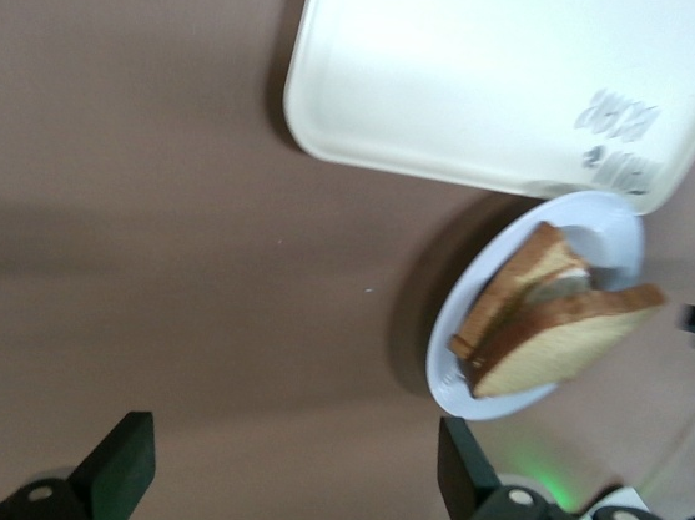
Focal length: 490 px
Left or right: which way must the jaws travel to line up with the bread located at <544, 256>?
right
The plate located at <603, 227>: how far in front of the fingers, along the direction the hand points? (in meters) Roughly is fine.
0.22
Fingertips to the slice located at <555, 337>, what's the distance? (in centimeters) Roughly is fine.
22
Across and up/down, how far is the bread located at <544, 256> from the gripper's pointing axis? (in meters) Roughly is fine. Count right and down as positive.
(0.16, -0.05)
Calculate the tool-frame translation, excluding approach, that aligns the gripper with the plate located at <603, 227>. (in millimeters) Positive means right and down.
(225, -68)
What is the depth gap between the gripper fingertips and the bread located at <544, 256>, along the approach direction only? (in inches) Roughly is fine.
7
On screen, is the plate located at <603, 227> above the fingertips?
yes
